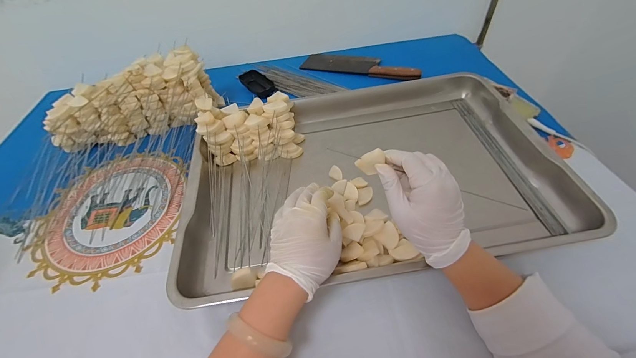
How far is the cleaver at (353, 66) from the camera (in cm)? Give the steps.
Edge pixels: (305, 60), (421, 72)
Actual size ≈ 30.6 cm
Size in the image = √((421 − 305)² + (72 − 60)²) = 117 px
Focal length ≈ 280 px
Depth = focal length × actual size / size in the image = 280 × 30.6 / 117 = 73.2 cm
